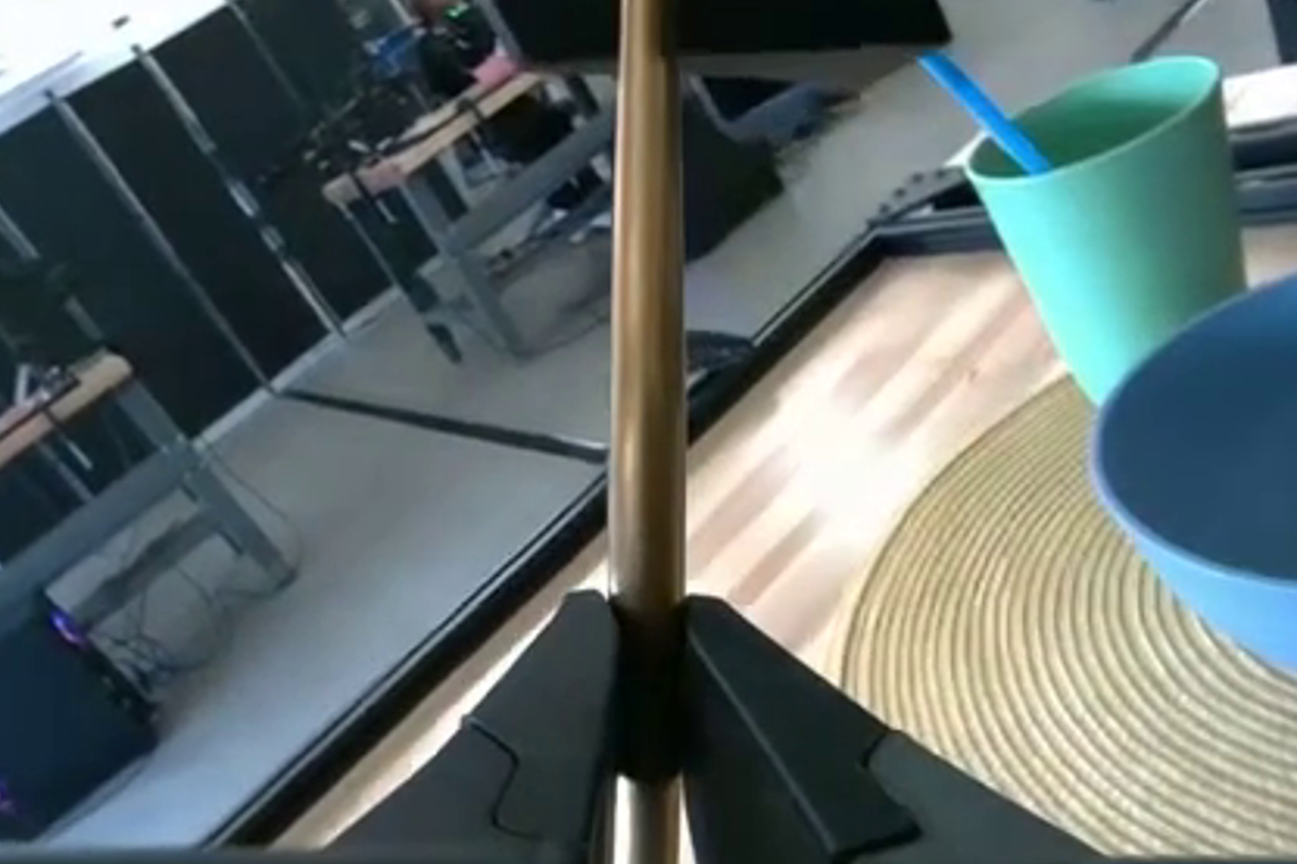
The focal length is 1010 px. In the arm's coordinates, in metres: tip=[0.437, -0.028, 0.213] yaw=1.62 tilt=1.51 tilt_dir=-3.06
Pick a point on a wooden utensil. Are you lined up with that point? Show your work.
Wooden utensil: at (646, 310)
Where the gripper would land if lowered vertically: (661, 652)
Gap right in the picture ≈ 0.014 m
Gap up in the picture ≈ 0.010 m
Picture right, in the arm's axes = (cos(yaw), sin(yaw)) = (cos(1.62), sin(1.62)) = (-0.049, 0.999)
Picture up, in the arm's axes = (-sin(yaw), cos(yaw)) = (-0.999, -0.049)
Move = gap right * picture right + gap up * picture up = 0.014 * (-0.049, 0.999) + 0.010 * (-0.999, -0.049) = (-0.011, 0.013) m
New position = tip + move = (0.437, -0.028) + (-0.011, 0.013) = (0.426, -0.015) m
Distance to move = sqrt((-0.011)^2 + 0.013^2) = 0.017 m
Lined up (within 0.02 m)? 0.017 < 0.02, so yes
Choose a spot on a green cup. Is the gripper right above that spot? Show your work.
Green cup: at (1111, 204)
Where the gripper would land if lowered vertically: (661, 652)
Gap right in the picture ≈ 0.162 m
Gap up in the picture ≈ 0.262 m
Picture right, in the arm's axes = (cos(yaw), sin(yaw)) = (cos(1.62), sin(1.62)) = (-0.049, 0.999)
Picture up, in the arm's axes = (-sin(yaw), cos(yaw)) = (-0.999, -0.049)
Move = gap right * picture right + gap up * picture up = 0.162 * (-0.049, 0.999) + 0.262 * (-0.999, -0.049) = (-0.270, 0.149) m
New position = tip + move = (0.437, -0.028) + (-0.270, 0.149) = (0.167, 0.121) m
Distance to move = sqrt((-0.270)^2 + 0.149^2) = 0.308 m
Lined up (within 0.02 m)? 0.308 >= 0.02, so no
